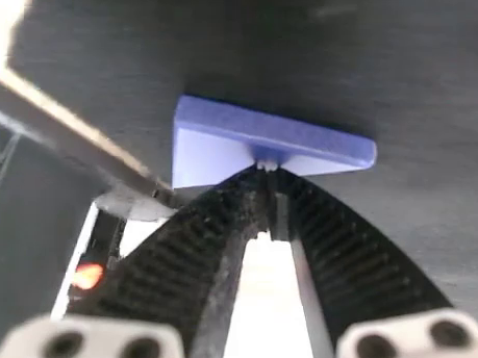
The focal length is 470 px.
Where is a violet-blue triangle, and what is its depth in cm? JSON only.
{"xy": [247, 142], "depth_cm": 10.4}
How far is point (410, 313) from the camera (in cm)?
8.1
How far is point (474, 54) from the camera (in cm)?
7.7
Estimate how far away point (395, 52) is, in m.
0.079
